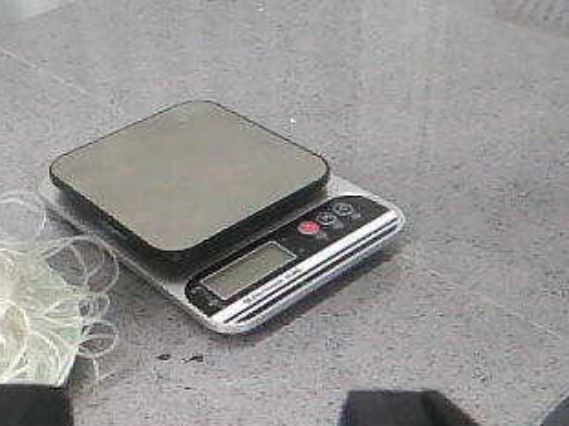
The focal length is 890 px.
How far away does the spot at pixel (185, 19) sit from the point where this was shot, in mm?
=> 862 millimeters
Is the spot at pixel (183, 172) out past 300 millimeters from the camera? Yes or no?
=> yes
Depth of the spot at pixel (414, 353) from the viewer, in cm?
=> 46.5 centimeters
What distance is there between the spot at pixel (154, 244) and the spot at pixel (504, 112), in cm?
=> 31.4 centimeters
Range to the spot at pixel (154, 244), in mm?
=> 488 millimeters
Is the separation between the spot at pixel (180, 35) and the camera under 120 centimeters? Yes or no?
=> yes
